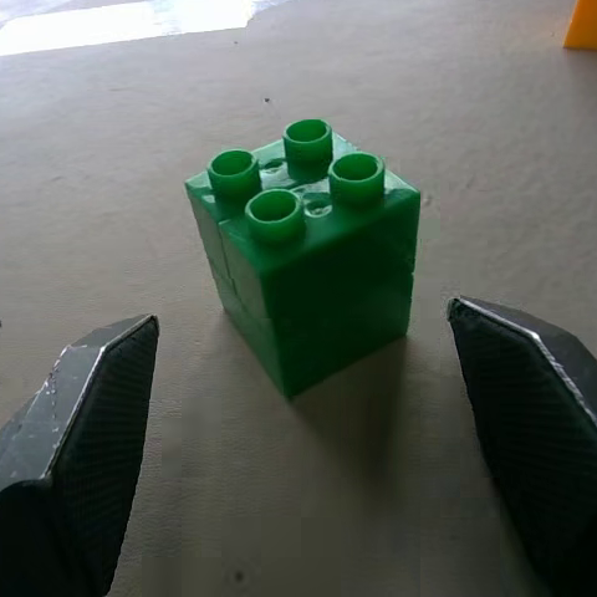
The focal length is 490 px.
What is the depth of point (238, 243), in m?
0.082
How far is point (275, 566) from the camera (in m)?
0.079
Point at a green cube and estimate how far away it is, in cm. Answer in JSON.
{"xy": [306, 260], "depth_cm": 7.9}
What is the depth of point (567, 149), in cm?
14.2
